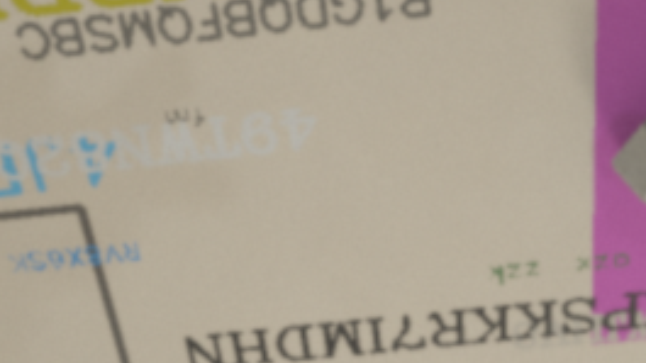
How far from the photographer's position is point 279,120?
0.990 ft

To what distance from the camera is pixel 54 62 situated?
11.52 inches

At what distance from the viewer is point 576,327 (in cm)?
34.0

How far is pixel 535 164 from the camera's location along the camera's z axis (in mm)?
309

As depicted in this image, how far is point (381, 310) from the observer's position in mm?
336

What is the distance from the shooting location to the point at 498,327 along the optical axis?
340 mm

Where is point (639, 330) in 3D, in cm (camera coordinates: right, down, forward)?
(9.7, 4.5, 34.1)

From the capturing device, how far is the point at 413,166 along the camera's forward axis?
1.016ft

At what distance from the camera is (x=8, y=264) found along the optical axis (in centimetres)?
32.7

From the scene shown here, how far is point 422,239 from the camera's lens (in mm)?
323
